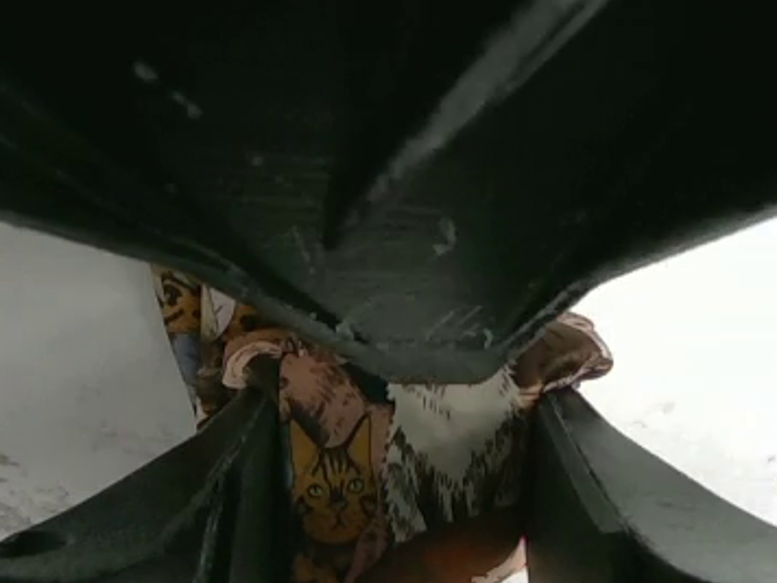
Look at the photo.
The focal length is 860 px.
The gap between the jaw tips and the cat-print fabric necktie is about 3 centimeters.
